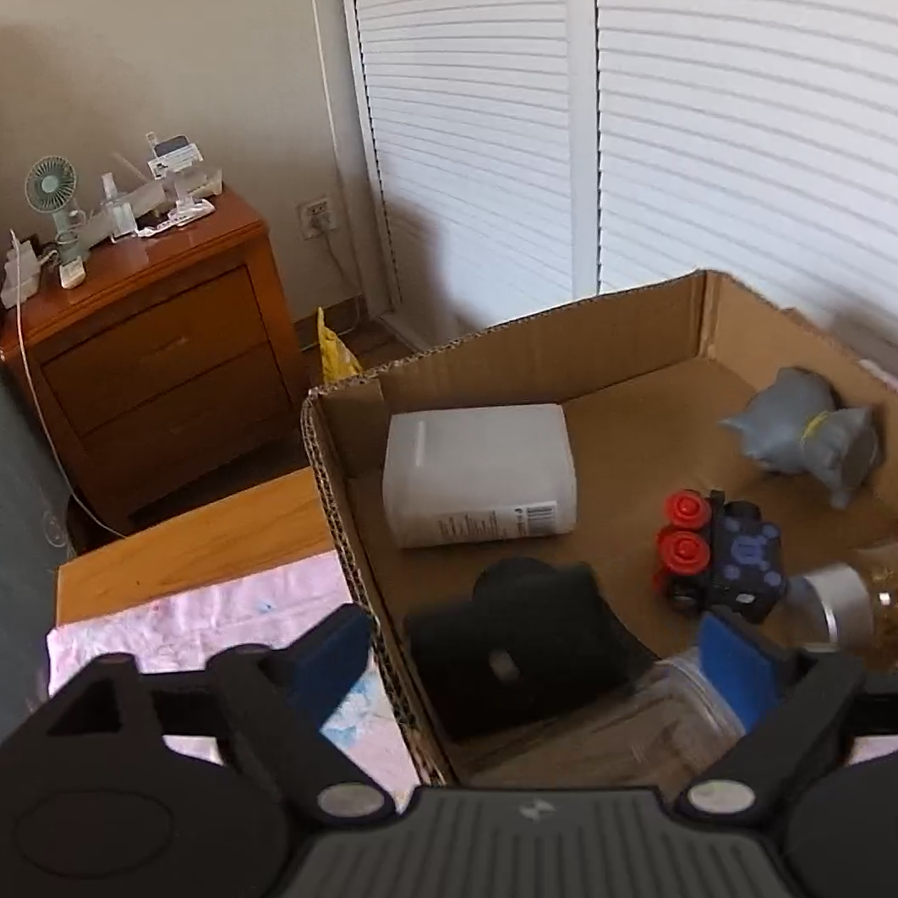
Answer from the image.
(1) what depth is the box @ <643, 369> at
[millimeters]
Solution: 385 mm.
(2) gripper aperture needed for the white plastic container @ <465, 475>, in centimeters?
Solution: 8.3 cm.
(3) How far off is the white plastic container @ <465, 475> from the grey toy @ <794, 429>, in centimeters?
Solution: 15.5 cm.
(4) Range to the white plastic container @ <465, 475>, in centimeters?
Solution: 27.2 cm.
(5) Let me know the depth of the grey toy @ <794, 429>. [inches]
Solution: 11.1 in.
